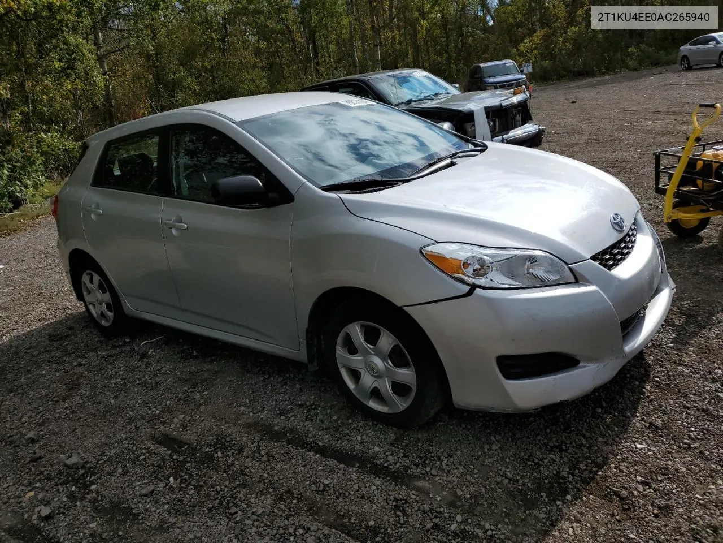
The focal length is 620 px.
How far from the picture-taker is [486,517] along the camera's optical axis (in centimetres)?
264

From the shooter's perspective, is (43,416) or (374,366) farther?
(43,416)

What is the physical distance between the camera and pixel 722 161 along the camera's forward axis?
4688 millimetres

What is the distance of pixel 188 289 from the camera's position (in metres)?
4.12

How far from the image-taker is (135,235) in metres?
4.38

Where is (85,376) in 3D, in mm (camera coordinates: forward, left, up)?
(4617, 2049, -781)

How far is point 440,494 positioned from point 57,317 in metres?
4.68

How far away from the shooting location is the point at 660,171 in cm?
531

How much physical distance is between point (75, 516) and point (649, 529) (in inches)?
103

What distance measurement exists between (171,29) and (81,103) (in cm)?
738

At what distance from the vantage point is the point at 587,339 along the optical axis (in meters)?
2.78

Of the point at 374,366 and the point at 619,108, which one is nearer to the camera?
the point at 374,366

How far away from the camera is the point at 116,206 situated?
14.9 ft

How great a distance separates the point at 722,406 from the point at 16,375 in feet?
15.9

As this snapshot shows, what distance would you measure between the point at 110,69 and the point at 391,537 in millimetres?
29449

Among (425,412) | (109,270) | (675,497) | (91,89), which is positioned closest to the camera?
(675,497)

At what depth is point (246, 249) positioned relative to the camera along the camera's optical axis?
3609mm

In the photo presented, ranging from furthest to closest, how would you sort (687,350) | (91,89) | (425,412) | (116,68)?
(116,68), (91,89), (687,350), (425,412)

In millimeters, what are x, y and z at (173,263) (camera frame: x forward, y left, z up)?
(4133, 1246, 54)

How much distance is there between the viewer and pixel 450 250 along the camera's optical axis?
285cm

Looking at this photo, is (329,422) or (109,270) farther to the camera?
(109,270)

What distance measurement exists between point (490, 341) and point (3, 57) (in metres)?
15.2

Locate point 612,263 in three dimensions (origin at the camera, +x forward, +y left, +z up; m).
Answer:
(3.03, -1.22, 0.04)
